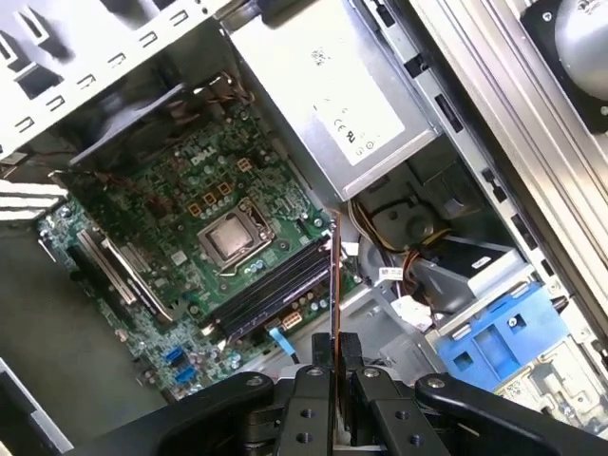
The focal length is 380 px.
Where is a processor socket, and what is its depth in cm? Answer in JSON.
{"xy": [241, 232], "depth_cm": 38.2}
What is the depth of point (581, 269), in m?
0.240
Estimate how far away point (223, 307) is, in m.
0.385
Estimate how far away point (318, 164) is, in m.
0.244
